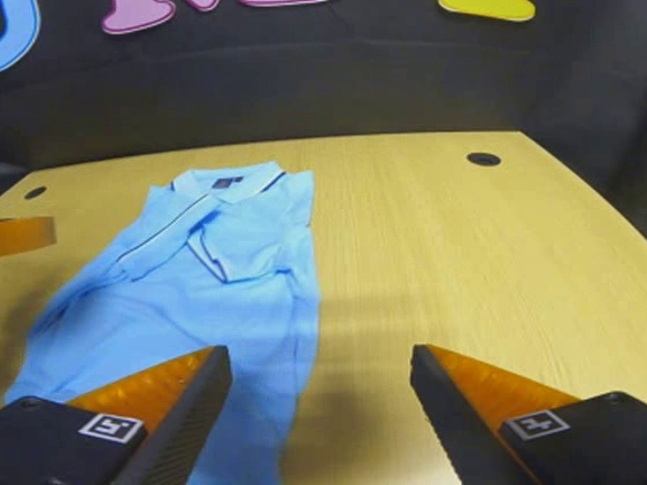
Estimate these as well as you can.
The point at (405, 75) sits 22.1 inches from the camera.
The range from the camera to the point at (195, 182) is 21.8 inches.
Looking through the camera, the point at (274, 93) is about 23.0 inches away.
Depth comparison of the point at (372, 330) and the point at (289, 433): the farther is the point at (372, 330).
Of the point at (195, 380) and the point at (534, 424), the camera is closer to the point at (534, 424).
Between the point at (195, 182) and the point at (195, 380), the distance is 19.5 inches.
